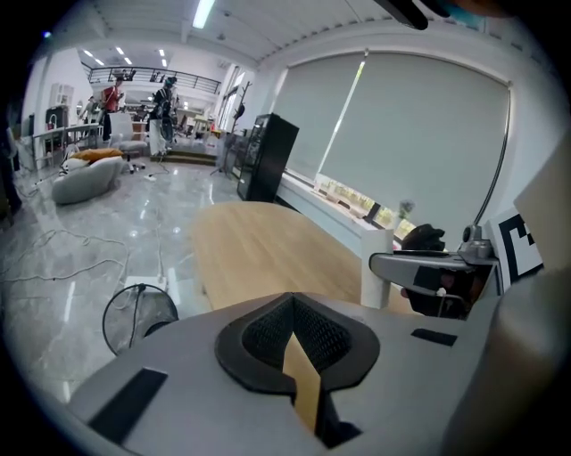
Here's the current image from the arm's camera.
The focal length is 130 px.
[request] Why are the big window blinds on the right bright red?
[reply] They aren't red; the big blinds are a pale grey-green.
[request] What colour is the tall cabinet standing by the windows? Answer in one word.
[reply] Black
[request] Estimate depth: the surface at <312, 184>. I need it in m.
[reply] approximately 1.81m
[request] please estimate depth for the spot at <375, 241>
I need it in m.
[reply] approximately 0.15m
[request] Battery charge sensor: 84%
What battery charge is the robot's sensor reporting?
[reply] 84%
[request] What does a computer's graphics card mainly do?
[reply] It processes and draws the images that are shown on the screen.
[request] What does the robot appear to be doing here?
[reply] The gripper seems to be held near a mostly bare table, but the exact task isn't clear.
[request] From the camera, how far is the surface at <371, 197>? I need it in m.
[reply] approximately 1.23m
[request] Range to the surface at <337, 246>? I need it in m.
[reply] approximately 0.51m
